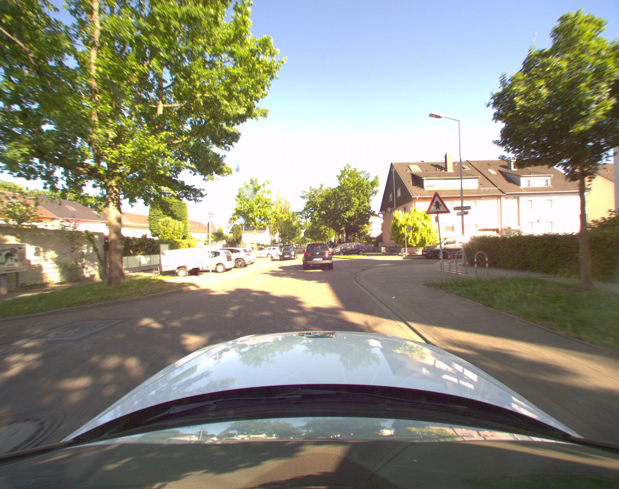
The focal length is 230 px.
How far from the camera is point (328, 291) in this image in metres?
7.43

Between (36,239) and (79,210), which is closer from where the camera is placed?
(36,239)

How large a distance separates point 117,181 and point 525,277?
14018 millimetres

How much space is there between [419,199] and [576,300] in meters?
25.3

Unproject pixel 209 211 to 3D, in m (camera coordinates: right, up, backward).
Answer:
(-5.39, 1.59, -11.92)

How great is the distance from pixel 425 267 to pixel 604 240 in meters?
6.55

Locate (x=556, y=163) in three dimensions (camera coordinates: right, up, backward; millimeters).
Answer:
(6132, 1975, -5849)

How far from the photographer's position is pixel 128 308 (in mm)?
6204

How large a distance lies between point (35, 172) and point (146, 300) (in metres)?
5.42

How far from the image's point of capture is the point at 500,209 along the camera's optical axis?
2834 centimetres

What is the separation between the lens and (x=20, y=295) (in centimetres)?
777

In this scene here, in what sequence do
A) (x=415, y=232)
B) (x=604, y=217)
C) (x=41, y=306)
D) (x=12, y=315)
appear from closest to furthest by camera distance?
(x=12, y=315) < (x=41, y=306) < (x=604, y=217) < (x=415, y=232)

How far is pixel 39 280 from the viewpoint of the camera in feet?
32.3

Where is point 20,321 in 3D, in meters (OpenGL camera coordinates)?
(-6.59, -1.75, -5.21)

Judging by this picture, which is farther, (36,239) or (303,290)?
(36,239)

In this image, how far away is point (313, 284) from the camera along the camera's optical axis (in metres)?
8.88

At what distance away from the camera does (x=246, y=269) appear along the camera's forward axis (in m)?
16.7

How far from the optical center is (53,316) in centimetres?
573

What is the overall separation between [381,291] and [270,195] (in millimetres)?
24878

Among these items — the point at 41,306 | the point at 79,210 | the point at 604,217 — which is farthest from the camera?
the point at 79,210

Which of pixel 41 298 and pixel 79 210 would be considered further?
pixel 79 210

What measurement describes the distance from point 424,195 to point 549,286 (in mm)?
23590

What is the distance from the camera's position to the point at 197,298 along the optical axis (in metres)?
7.14
